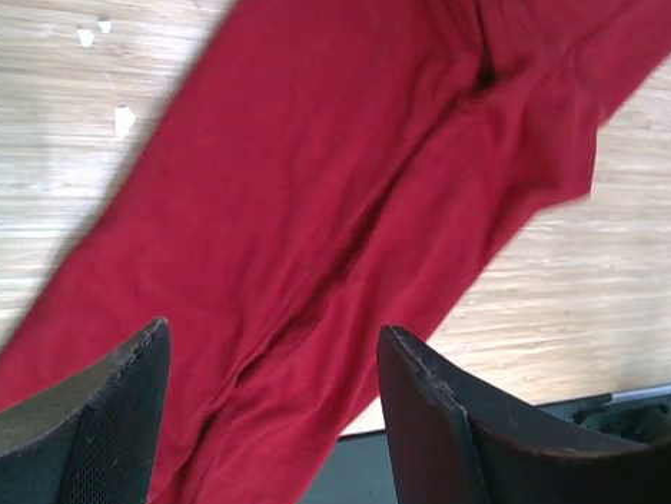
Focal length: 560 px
Query: What's the range from the camera to the spot at (422, 488)? Reply in plain English.
Result: The range from the camera to the spot at (422, 488) is 0.105m.
Query: depth check: the spot at (660, 32) beyond the spot at (651, 264)? Yes or no?
Result: No
Query: How far into the scene is the spot at (186, 33), counting from the camera? Reply in plain English.
Result: The estimated depth of the spot at (186, 33) from the camera is 0.268m.
Query: Which is at less depth: the spot at (100, 304) or the spot at (585, 377)? Reply in plain English.
Result: Comparing the spot at (100, 304) with the spot at (585, 377), the nearer to the camera is the spot at (100, 304).
Query: does the camera sit more than 0.053m from the spot at (394, 435)
Yes or no?
Result: Yes
Query: Not the pixel distance, the real one: how far is the spot at (660, 32) from the spot at (100, 304)? Reply in plain English.
Result: The actual distance between the spot at (660, 32) and the spot at (100, 304) is close to 0.392m.
